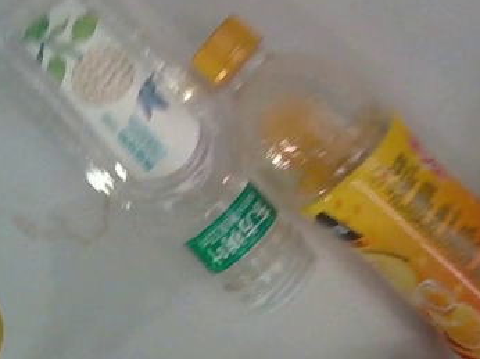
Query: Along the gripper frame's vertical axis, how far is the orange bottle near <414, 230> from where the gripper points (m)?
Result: Down 0.074 metres
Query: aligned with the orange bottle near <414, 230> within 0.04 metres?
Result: No
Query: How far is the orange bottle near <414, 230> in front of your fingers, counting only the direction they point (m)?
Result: 0.113 metres
